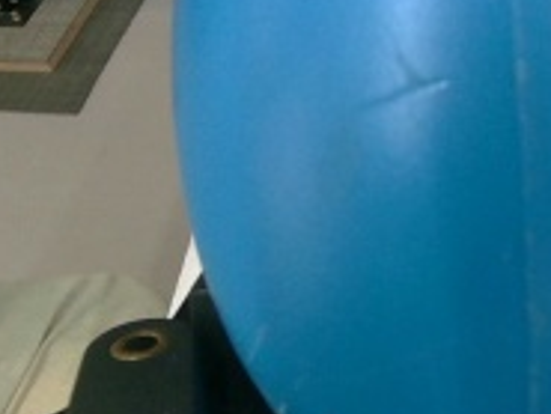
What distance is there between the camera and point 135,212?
3.940ft

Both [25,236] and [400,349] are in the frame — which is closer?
[400,349]

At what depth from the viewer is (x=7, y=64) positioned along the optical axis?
154.2 centimetres

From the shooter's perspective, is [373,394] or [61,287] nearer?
[373,394]

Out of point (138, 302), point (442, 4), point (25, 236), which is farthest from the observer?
point (25, 236)

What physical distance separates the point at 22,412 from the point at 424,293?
0.399 m

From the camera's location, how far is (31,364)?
1.384 ft

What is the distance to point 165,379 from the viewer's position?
0.073m

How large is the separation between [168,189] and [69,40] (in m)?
0.555

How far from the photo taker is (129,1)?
1.617 meters

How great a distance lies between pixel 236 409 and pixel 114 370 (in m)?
0.017

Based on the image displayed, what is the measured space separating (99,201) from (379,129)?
1.222 m

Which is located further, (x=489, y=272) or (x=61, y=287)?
(x=61, y=287)

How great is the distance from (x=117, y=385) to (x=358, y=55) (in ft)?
0.143

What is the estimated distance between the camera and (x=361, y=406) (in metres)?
0.061

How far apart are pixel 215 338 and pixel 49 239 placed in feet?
3.874

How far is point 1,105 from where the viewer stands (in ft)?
4.791

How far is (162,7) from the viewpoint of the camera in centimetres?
157.4

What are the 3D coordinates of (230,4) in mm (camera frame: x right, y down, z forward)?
(-4, -18, 60)

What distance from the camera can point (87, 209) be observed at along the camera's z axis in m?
1.228

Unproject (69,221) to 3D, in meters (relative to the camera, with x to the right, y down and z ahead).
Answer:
(-0.348, 0.025, 1.221)

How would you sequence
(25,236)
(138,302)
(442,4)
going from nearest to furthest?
(442,4)
(138,302)
(25,236)

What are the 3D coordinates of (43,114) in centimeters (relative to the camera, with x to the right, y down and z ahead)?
(-45.6, -18.7, 141.6)
